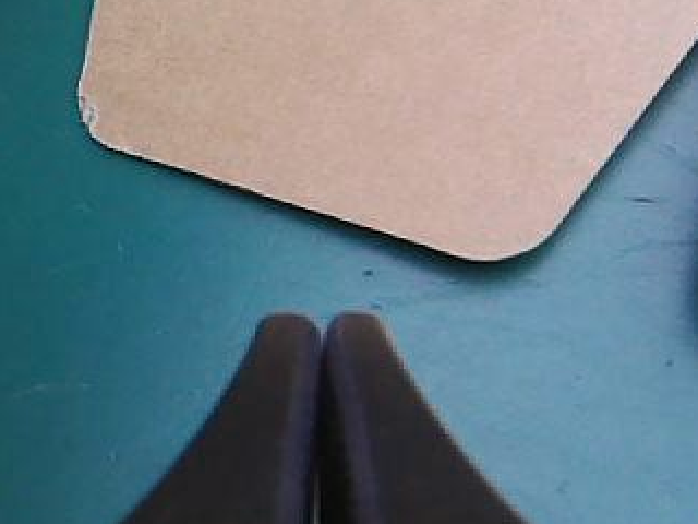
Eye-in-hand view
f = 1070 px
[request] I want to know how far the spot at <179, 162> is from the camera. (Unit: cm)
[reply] 26.0
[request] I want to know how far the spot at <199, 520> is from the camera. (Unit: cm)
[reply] 8.1
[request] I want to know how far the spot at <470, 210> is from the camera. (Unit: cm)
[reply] 25.3
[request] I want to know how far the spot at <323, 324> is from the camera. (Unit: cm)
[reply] 24.5
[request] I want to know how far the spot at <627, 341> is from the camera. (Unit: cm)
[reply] 24.3
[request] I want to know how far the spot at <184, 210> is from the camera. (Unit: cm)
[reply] 25.7
